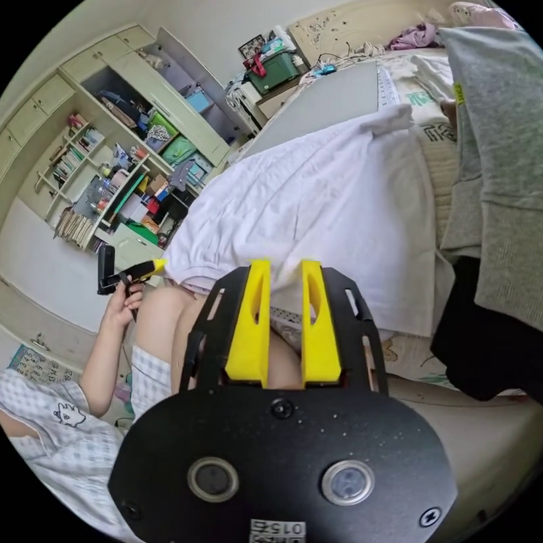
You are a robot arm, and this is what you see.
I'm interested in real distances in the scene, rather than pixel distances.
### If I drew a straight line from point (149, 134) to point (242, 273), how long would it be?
approx. 265.5 centimetres

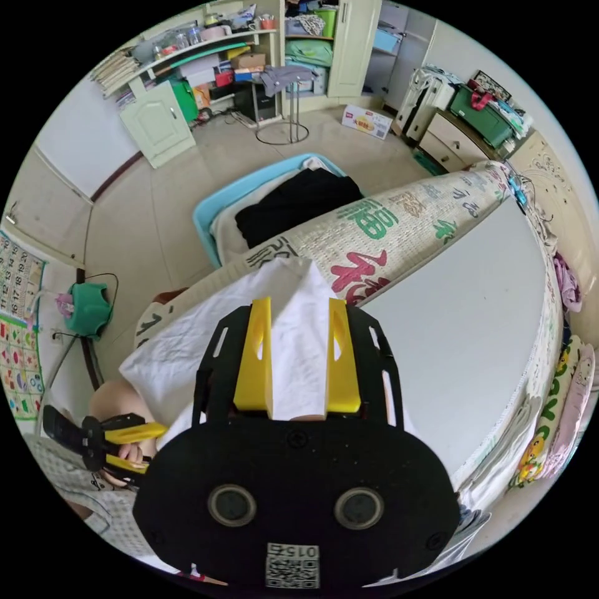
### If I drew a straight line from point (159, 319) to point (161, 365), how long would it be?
approx. 9.1 centimetres

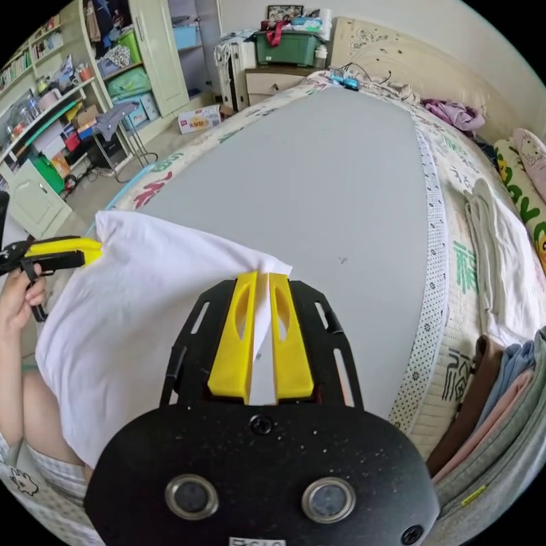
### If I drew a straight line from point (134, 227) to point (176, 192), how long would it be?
approx. 11.6 centimetres

